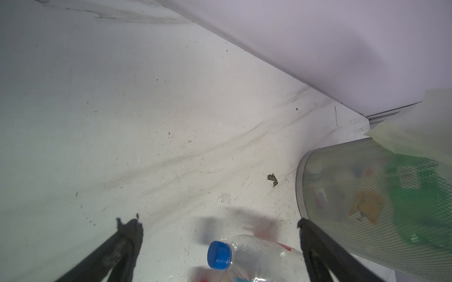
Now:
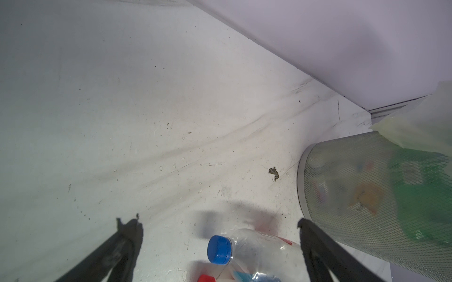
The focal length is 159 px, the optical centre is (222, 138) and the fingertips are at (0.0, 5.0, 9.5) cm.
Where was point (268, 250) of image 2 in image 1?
[267, 255]
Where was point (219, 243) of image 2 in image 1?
[219, 248]
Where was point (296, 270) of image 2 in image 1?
[295, 276]
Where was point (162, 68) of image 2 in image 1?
[164, 81]
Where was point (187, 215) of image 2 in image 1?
[187, 221]
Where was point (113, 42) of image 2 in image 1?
[118, 58]
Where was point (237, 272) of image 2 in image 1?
[236, 278]
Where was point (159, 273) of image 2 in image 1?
[161, 278]
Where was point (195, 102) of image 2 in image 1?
[195, 112]
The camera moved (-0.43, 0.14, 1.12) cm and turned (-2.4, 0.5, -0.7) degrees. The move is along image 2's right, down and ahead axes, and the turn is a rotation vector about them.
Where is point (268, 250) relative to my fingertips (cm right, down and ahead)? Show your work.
In image 1: (267, 255)
Lens distortion: small
Corrected for the turn = (267, 255) rotated by (2.4, -0.5, 0.7) degrees = (263, 245)
Disparity in x = 263 - 268 = -5 px, too small to triangulate
Depth by eye ≈ 23.0 cm
Right of the camera ≈ 6.7 cm
Down from the camera ≈ 15.2 cm
From the fingertips = (right, down, depth) - fingertips = (6.7, 15.2, 23.0) - (0.0, 5.0, 9.5) = (6.7, 10.2, 13.5) cm
Would closing now pinch that exact spot? no
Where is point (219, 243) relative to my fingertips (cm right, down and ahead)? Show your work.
In image 1: (219, 248)
Lens distortion: small
Corrected for the turn = (219, 248) rotated by (2.4, -0.5, 0.7) degrees = (216, 238)
Disparity in y = 238 - 243 = -5 px, too small to triangulate
Depth by eye ≈ 21.2 cm
Right of the camera ≈ -0.3 cm
Down from the camera ≈ 13.1 cm
From the fingertips = (right, down, depth) - fingertips = (-0.3, 13.1, 21.2) - (0.0, 5.0, 9.5) = (-0.3, 8.1, 11.7) cm
Would closing now pinch that exact spot? no
